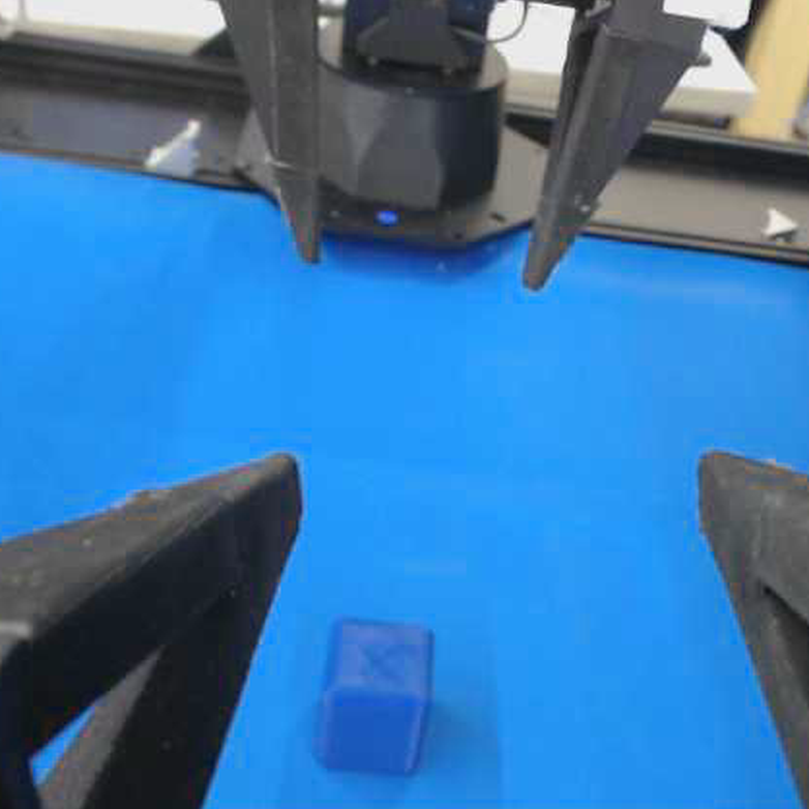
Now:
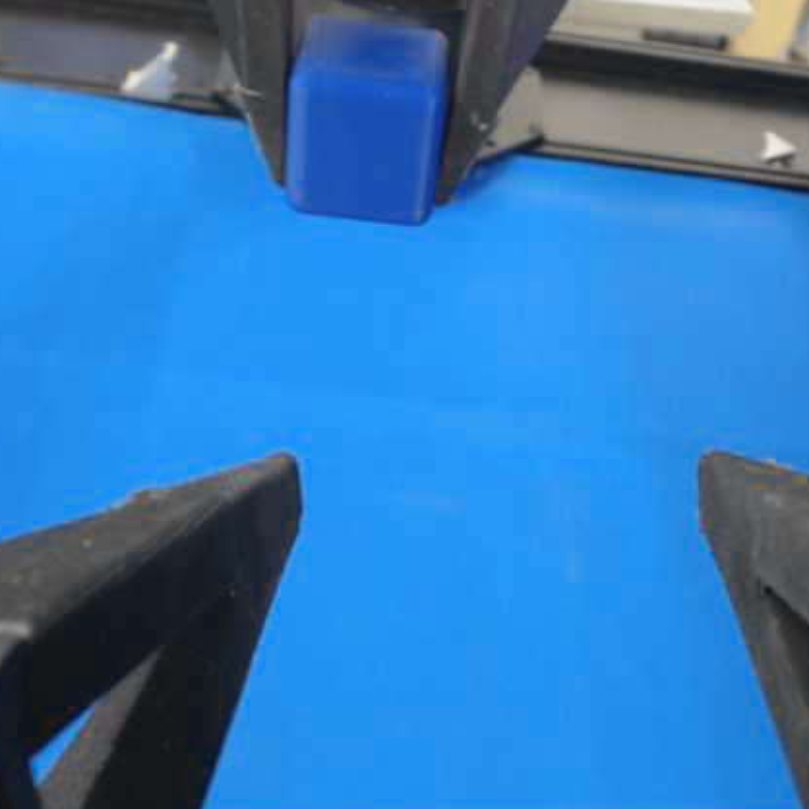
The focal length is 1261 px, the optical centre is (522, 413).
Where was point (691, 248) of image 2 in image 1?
[696, 322]
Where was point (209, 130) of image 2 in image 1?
[230, 205]
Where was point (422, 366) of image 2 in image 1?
[434, 435]
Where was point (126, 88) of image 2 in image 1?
[150, 163]
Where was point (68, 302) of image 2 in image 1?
[92, 370]
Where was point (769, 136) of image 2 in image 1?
[772, 213]
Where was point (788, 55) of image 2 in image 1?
[791, 133]
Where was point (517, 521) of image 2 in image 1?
[526, 587]
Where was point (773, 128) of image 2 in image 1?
[776, 205]
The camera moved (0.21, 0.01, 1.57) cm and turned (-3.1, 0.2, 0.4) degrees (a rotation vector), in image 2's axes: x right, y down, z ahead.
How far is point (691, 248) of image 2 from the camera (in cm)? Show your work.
Same point in image 1: (696, 322)
Lens distortion: small
With the camera's turn undone = (696, 322) rotated by (3.1, -0.2, -0.4) degrees = (692, 252)
Shift in y = 252 − 248 = 4 px, too small to triangulate
Depth by eye ≈ 71.6 cm
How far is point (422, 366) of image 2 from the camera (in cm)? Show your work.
Same point in image 1: (434, 435)
Lens distortion: small
With the camera's turn undone = (434, 435) rotated by (3.1, -0.2, -0.4) degrees = (429, 367)
Shift in x = 429 − 422 = 7 px, too small to triangulate
Depth by eye ≈ 60.4 cm
